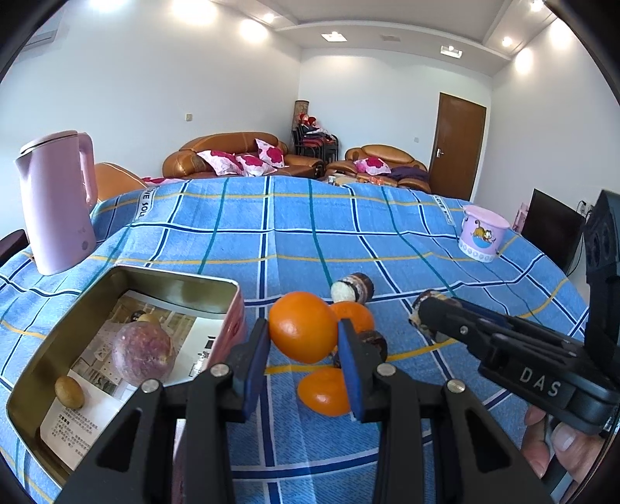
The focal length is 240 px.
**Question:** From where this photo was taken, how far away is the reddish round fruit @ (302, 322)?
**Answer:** Looking through the camera, the reddish round fruit @ (302, 322) is about 11.0 cm away.

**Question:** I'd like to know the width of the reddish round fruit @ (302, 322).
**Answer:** The reddish round fruit @ (302, 322) has a width of 3.7 cm.

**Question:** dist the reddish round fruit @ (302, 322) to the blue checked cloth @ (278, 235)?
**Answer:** Going straight from the reddish round fruit @ (302, 322) to the blue checked cloth @ (278, 235) covers 25.0 cm.

